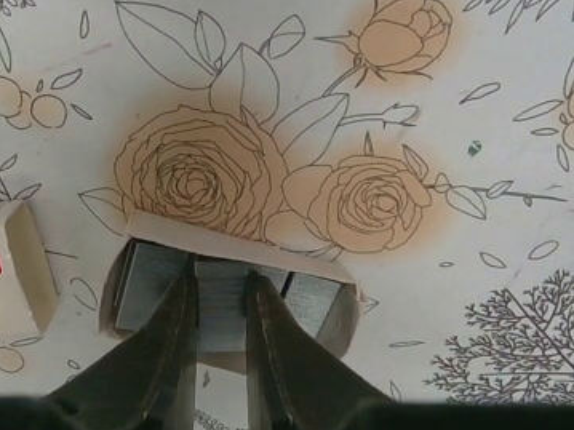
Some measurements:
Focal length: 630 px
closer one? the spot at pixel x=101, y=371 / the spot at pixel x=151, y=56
The spot at pixel x=101, y=371.
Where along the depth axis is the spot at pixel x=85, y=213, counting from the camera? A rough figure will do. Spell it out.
Fifteen centimetres.
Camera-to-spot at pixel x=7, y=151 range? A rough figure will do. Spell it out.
Fourteen centimetres.
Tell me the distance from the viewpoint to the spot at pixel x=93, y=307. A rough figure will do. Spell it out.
Sixteen centimetres.
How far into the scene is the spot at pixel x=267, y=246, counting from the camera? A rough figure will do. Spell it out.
Sixteen centimetres.
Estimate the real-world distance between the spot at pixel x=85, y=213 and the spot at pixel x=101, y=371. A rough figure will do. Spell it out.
Seven centimetres.
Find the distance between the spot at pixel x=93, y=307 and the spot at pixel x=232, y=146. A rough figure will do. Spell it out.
Six centimetres.
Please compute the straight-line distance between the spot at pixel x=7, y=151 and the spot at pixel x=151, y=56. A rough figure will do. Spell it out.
Four centimetres.
